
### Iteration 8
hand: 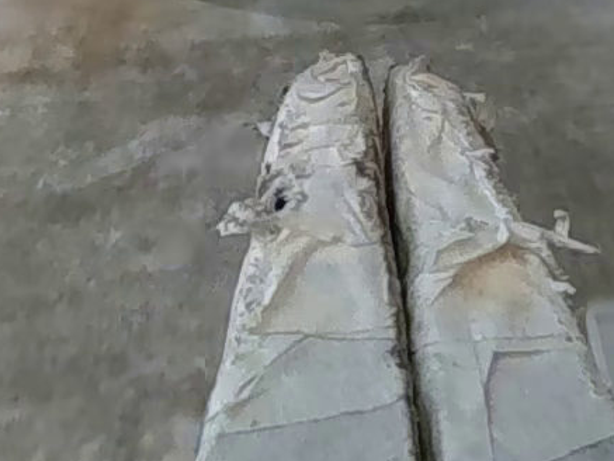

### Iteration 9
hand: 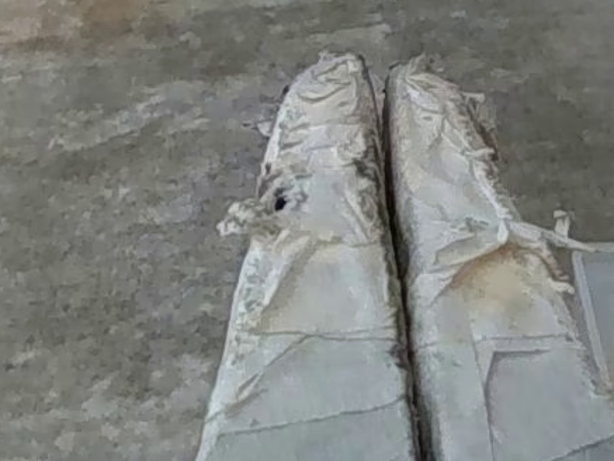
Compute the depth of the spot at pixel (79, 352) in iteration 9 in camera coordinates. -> 88.1 cm.
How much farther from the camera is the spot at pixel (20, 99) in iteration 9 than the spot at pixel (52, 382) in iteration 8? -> 25.3 cm.
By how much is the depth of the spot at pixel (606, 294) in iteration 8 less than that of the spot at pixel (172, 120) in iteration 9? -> 18.1 cm.
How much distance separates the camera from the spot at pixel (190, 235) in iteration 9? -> 96.3 cm.
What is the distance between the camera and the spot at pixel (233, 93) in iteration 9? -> 109.8 cm.
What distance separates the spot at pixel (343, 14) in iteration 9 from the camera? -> 118.7 cm.
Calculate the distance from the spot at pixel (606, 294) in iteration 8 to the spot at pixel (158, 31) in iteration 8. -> 65.5 cm.
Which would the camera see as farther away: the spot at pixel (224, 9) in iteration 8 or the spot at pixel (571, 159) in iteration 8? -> The spot at pixel (224, 9) in iteration 8.
